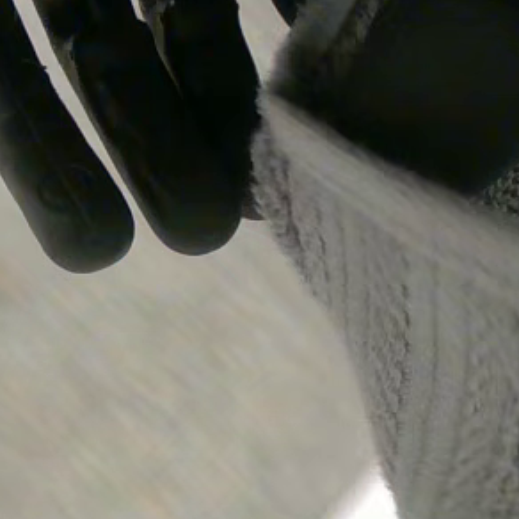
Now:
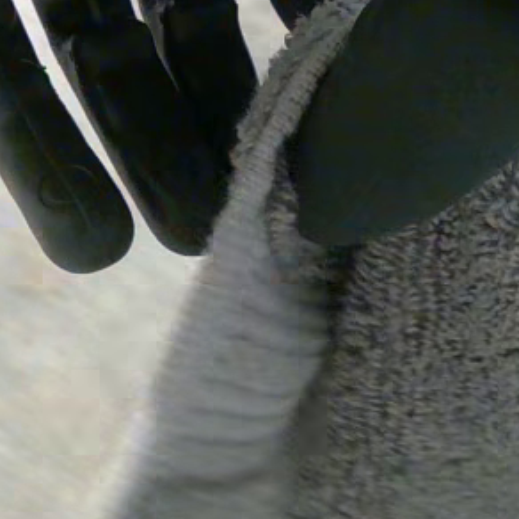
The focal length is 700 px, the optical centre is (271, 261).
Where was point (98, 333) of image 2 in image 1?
[63, 331]
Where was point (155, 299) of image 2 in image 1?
[114, 300]
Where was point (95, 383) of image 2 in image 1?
[60, 375]
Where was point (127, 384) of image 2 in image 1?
[89, 377]
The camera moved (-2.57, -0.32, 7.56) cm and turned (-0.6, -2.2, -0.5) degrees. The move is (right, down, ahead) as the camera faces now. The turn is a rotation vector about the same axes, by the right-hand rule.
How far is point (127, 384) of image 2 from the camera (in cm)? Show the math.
Same point in image 1: (89, 377)
Lens distortion: small
Without the rotation = (89, 377) rotated by (0.6, 2.2, 0.5) degrees = (117, 367)
Disparity in y = 367 - 384 = -17 px
Pixels from centre = 367 - 261 = 106 px
Depth = (focal length * move down - pixels from centre * move ahead) / disparity = (700 * (-0.32) - 106 * 7.56) / (-17) = (-224 - 801.36) / (-17) = -1025.36 / (-17) = 60.3 cm
